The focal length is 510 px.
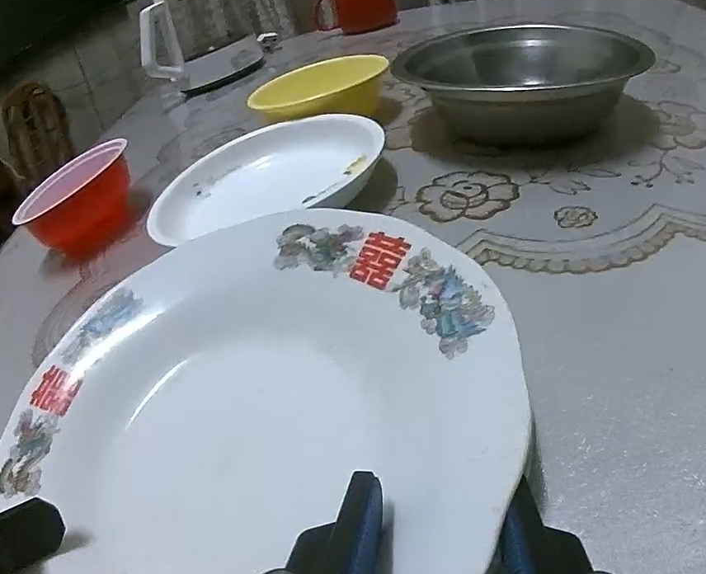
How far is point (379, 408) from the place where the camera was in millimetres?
150

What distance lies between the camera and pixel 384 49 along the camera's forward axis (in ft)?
1.875

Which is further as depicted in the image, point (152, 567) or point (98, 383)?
point (98, 383)

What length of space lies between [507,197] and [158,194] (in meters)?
0.288

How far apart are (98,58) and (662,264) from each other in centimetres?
228.9

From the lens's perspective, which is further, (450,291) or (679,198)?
(679,198)

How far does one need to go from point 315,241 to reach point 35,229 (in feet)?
0.892

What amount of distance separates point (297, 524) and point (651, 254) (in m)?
0.180

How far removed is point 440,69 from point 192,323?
0.263 metres

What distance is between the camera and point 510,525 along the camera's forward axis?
8.9cm

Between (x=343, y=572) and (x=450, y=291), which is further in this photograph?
(x=450, y=291)

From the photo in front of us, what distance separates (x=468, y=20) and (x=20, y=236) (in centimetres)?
62.2

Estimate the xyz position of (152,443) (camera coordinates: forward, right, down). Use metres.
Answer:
(0.173, -0.077, 0.055)

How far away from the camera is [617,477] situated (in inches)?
5.05

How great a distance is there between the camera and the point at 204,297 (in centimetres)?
20.5

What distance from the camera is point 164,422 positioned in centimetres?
17.9

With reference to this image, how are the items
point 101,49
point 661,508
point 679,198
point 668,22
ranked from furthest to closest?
point 101,49
point 668,22
point 679,198
point 661,508

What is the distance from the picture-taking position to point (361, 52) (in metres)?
0.588

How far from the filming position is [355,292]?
7.03 inches

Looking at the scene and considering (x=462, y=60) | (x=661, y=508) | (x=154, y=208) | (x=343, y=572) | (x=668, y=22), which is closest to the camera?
(x=343, y=572)

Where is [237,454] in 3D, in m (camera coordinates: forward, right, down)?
(0.160, -0.040, 0.055)

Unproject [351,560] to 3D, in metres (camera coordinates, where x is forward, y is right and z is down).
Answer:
(0.082, -0.002, 0.049)

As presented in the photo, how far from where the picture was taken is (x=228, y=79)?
2.123 ft
